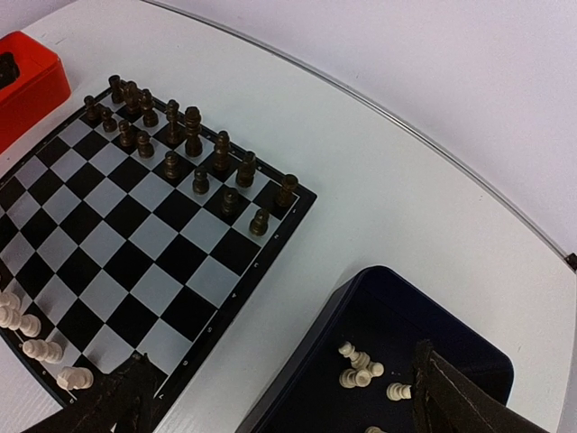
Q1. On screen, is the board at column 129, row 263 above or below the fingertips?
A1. above

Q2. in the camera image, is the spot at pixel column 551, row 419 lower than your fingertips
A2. yes

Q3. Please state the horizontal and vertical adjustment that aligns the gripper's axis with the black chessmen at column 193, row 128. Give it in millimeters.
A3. left 76mm; up 43mm

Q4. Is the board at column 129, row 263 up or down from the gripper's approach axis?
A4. down

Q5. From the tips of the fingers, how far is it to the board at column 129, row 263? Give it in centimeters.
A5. about 18.2cm

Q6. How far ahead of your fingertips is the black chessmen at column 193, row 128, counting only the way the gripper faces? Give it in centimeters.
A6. about 21.0cm

